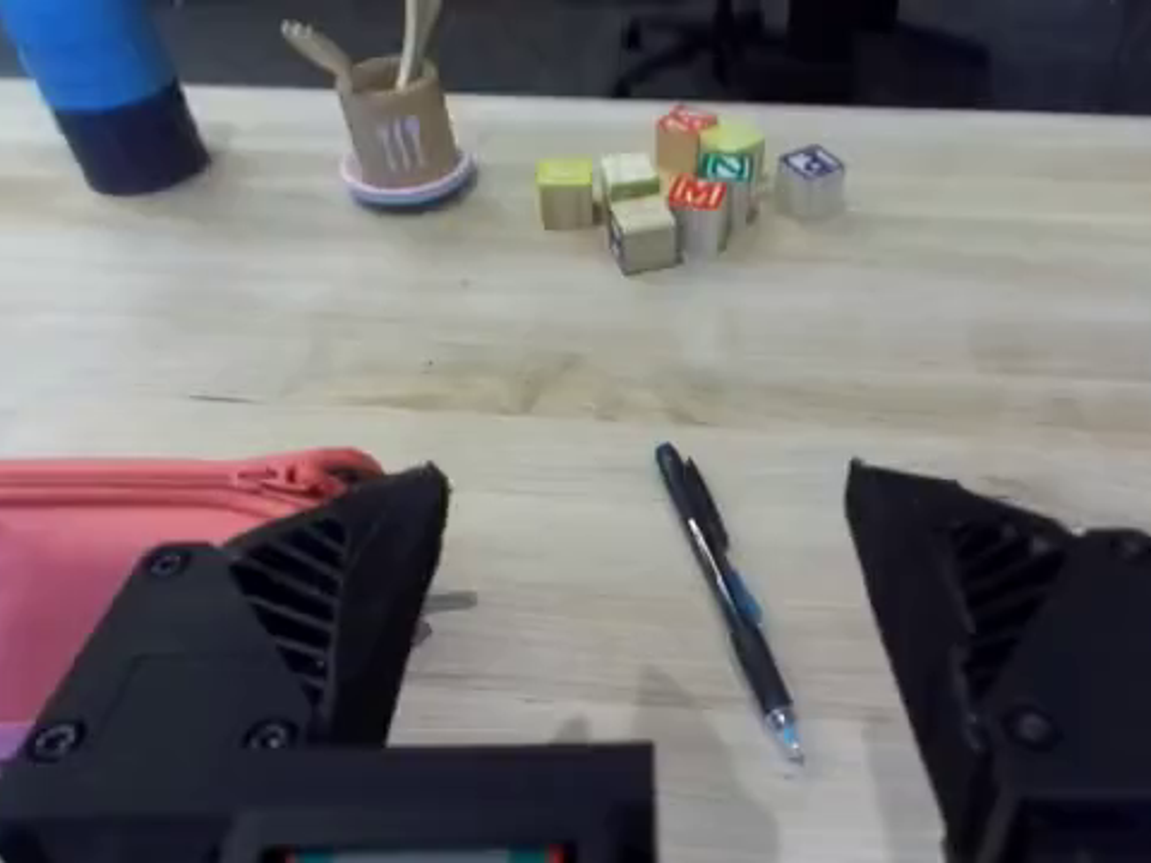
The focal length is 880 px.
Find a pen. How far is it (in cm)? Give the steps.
Position in the image: (720, 588)
Opposite edges: (669, 443), (801, 762)
Span in the image = √((801 - 669)² + (762 - 443)²) = 345 px
True span ≈ 14.1 cm
Distance from the camera = focal length · true span / span in the image = 880 · 14.1 / 345 = 36.0 cm
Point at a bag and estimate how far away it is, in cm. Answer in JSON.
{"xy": [29, 576], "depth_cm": 26.2}
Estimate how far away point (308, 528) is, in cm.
15.2
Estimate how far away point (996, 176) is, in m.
0.548
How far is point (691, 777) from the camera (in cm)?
29.6
